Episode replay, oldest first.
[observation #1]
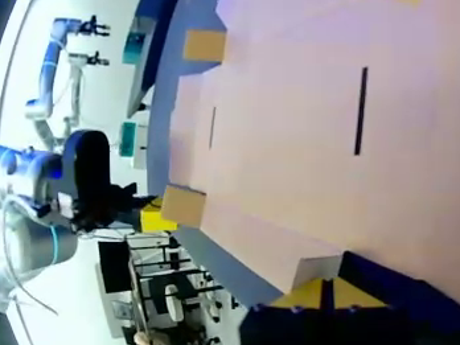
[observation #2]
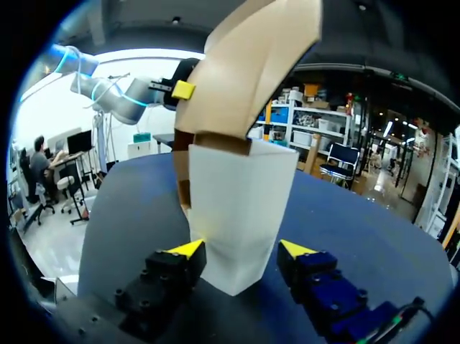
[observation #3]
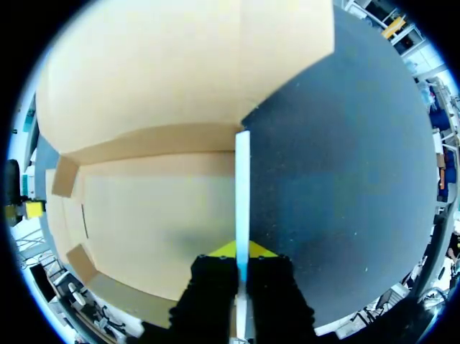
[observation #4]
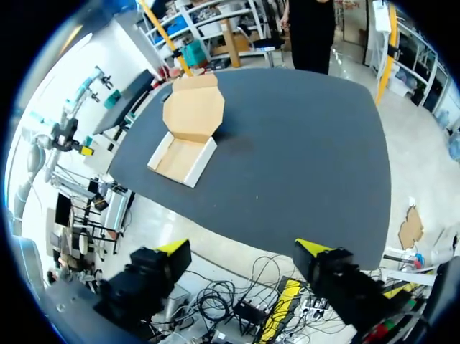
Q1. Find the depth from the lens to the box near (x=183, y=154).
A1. 44.8 cm.

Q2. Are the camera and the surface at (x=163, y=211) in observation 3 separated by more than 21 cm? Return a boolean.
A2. false

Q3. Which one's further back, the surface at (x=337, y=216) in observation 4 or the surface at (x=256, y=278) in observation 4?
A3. Farther: the surface at (x=256, y=278) in observation 4

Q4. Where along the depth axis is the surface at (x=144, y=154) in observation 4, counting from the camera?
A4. 52.8 cm or so.

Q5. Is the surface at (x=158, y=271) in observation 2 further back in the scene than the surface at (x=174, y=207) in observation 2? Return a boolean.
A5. false

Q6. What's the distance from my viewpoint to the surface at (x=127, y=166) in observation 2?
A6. It's about 47.5 cm away.

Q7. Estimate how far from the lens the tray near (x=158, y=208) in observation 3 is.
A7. It's 10.4 cm away.

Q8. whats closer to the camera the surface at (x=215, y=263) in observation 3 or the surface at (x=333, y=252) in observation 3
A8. The surface at (x=215, y=263) in observation 3.

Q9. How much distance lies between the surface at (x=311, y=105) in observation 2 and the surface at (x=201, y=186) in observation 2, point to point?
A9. Roughly 278.8 cm.

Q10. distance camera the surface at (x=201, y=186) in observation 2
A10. The surface at (x=201, y=186) in observation 2 sits about 9.7 cm away.

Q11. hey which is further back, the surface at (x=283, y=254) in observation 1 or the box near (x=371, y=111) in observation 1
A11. The more distant is the surface at (x=283, y=254) in observation 1.

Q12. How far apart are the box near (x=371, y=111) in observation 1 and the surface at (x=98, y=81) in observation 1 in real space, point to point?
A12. 325.4 cm

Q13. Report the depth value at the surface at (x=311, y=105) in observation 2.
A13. Looks like 217.2 cm.

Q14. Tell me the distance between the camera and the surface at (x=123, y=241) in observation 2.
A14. It's about 15.7 cm away.

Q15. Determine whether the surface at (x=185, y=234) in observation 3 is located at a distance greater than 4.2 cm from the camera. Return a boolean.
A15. true

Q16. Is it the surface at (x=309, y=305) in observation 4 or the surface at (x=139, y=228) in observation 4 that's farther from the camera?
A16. The surface at (x=139, y=228) in observation 4 is the farther one.

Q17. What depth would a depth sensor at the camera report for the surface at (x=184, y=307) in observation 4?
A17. It's 74.9 cm away.

